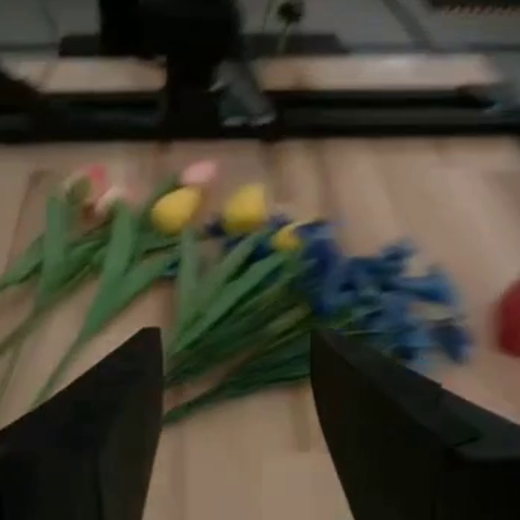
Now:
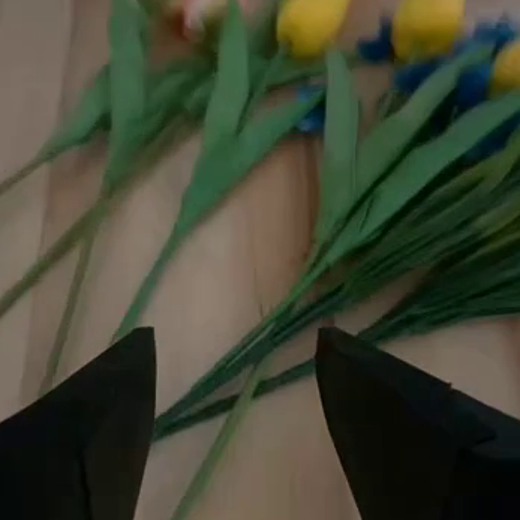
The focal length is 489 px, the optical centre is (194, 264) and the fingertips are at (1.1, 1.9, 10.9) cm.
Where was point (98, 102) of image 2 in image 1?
[34, 256]
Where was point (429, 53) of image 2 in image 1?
[244, 231]
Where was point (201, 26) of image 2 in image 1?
[105, 212]
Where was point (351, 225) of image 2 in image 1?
[193, 328]
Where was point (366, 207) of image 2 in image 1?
[203, 316]
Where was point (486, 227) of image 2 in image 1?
[280, 326]
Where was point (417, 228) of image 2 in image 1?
[229, 329]
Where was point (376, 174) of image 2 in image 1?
[208, 297]
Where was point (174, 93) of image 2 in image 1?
[84, 252]
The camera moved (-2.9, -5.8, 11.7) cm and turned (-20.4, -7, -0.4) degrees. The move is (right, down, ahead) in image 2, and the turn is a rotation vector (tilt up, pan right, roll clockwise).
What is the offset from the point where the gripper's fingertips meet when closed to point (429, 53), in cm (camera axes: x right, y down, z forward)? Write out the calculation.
Match in image 1: (244, 231)
Lens distortion: small
Without the rotation = (244, 231) rotated by (20.4, 7, 0.4) degrees = (315, 41)
Shift in x = 315 − 429 = -114 px
Pixels from centre = 315 − 194 = 121 px
Depth = (focal length × move right − pixels from centre × move ahead) / shift = (489 × (-2.9) − 121 × 11.7) / (-114) = (-1418.1 − 1415.7) / (-114) = -2833.8 / (-114) = 24.9 cm
Right of the camera ≈ 12.1 cm
Down from the camera ≈ -10.9 cm
Offset = (right, down, depth) − fingertips = (12.1, -10.9, 24.9) − (1.1, 1.9, 10.9) = (11.0, -12.8, 14.0) cm
Is that point where the fingertips would close? no
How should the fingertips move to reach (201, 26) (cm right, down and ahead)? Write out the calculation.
Match in image 1: (105, 212)
Lens distortion: small
Without the rotation = (105, 212) rotated by (20.4, 7, 0.4) degrees = (161, 22)
Shift in x = 161 − 201 = -40 px
Pixels from centre = 161 − 194 = -33 px
Depth = (focal length × move right − pixels from centre × move ahead) / shift = (489 × (-2.9) − (-33) × 11.7) / (-40) = (-1418.1 − (-386.1)) / (-40) = -1032 / (-40) = 25.8 cm
Right of the camera = (x − centre x) × depth / focal length = (201 − 194) × 25.8 / 489 = 0.4 cm
Down from the camera = (y − centre y) × depth / focal length = (26 − 264) × 25.8 / 489 = -12.6 cm
Offset = (right, down, depth) − fingertips = (0.4, -12.6, 25.8) − (1.1, 1.9, 10.9) = (-0.7, -14.5, 14.9) cm
Is that point where the fingertips would close? no
